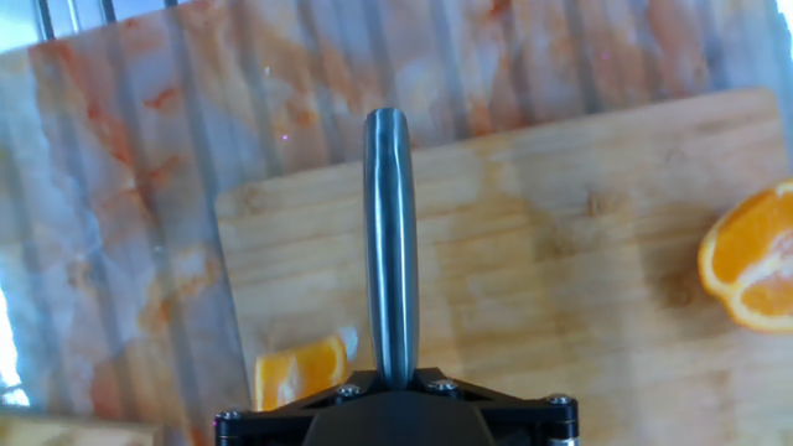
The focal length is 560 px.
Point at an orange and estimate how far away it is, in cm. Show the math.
Position in the image: (747, 243)
Edges: (745, 201), (745, 325)
Span in pixels = 325 − 201 = 124 px
Actual span ≈ 6.8 cm
Distance from the camera = focal length × actual span / span in pixels = 560 × 6.8 / 124 = 30.7 cm
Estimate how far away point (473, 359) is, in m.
0.34
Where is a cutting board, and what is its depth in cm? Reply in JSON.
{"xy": [568, 208], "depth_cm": 34.0}
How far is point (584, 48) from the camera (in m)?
0.35
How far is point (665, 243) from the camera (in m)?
0.34
